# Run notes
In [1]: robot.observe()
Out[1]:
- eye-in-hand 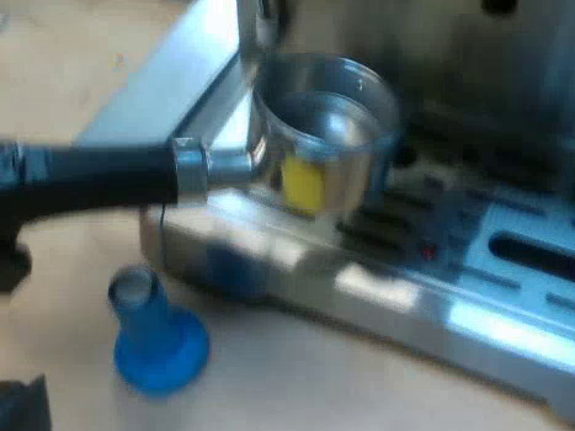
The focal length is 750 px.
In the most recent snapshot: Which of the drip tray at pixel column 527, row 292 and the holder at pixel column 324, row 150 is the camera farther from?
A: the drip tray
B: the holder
A
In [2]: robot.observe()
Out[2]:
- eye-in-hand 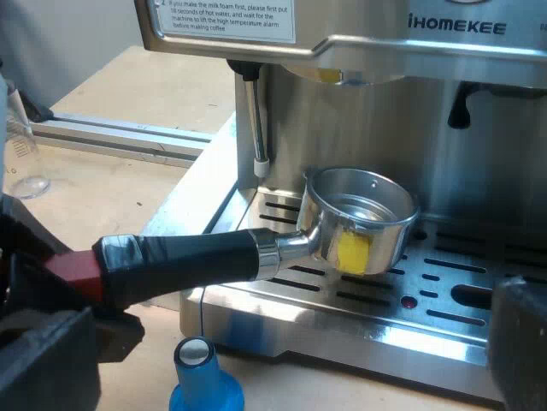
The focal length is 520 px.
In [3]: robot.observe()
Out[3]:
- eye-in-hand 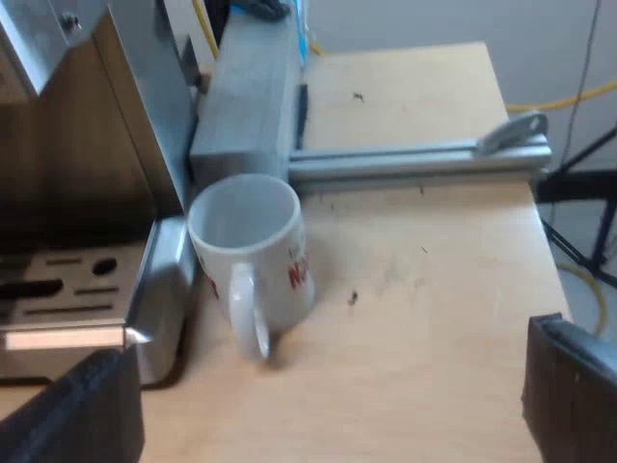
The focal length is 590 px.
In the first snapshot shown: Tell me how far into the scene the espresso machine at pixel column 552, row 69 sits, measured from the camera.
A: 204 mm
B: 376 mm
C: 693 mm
B
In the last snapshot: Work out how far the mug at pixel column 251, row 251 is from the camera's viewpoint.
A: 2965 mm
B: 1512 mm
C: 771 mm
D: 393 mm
D
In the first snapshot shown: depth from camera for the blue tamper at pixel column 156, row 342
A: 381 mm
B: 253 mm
A
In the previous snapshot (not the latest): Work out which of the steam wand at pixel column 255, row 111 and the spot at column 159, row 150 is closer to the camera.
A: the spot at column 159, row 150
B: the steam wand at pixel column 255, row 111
B
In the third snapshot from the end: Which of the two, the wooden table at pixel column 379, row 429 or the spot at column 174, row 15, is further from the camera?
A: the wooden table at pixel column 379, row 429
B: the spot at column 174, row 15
B
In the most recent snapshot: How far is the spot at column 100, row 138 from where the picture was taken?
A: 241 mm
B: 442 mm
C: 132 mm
B
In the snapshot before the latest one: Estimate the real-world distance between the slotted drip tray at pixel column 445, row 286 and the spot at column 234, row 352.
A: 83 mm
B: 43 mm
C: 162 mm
C
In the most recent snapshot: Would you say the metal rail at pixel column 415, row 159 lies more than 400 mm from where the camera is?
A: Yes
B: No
A
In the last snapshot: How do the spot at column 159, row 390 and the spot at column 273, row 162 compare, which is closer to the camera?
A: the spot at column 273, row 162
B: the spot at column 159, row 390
B
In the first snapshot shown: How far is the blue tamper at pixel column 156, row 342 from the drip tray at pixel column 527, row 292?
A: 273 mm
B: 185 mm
B
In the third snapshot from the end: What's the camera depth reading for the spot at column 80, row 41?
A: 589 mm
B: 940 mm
A
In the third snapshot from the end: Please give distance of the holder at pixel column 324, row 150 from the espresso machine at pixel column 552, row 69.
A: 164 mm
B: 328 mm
A
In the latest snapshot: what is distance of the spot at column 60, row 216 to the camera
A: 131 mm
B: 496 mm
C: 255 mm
B
